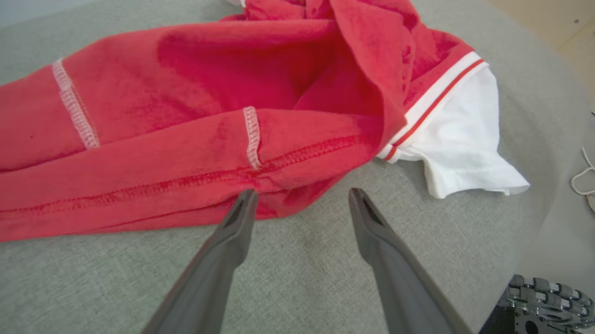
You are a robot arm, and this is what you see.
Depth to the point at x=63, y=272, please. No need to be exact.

5 inches.

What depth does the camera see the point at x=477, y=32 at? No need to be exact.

12 inches.

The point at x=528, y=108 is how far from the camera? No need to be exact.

9 inches.

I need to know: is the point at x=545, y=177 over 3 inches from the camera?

Yes.

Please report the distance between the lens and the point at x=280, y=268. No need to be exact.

5 inches.

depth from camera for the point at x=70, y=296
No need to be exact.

4 inches.

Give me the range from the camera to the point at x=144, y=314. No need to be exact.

4 inches.

